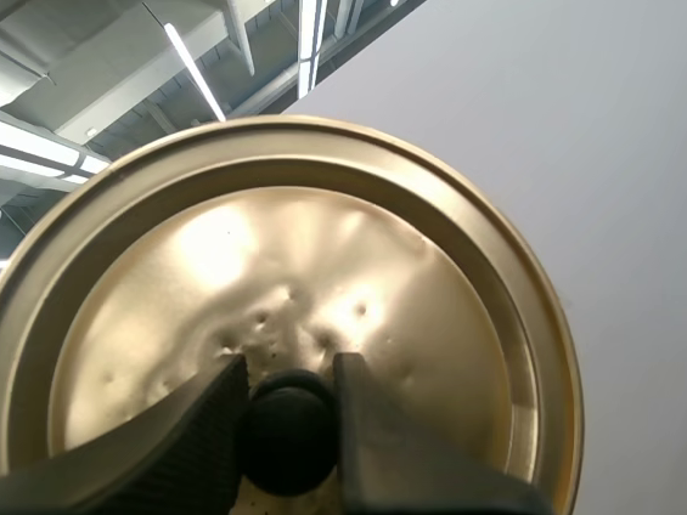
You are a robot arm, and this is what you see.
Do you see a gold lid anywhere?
yes

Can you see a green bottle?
no

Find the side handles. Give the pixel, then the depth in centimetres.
side handles not found

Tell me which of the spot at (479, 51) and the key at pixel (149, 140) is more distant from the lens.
no key visible

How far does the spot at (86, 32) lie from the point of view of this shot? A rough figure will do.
214 centimeters

